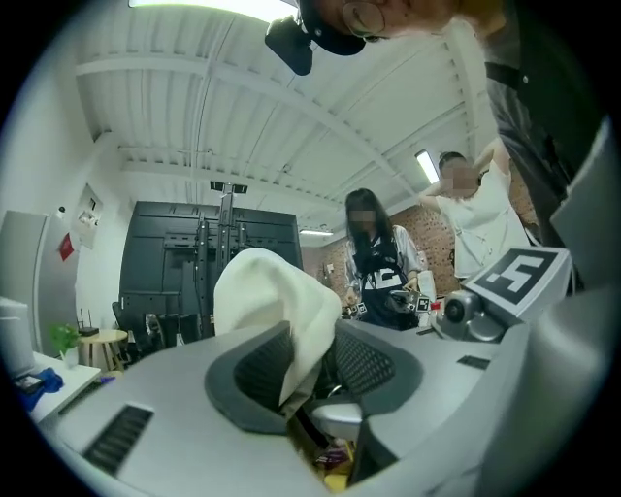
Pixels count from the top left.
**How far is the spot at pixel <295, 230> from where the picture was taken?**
approximately 1.18 m

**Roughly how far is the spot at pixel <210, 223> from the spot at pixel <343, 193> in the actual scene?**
approximately 3.01 m

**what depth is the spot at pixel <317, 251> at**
approximately 5.05 m

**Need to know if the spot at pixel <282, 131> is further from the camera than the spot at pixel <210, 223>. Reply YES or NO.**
YES

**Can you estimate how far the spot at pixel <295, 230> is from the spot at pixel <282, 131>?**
approximately 1.53 m

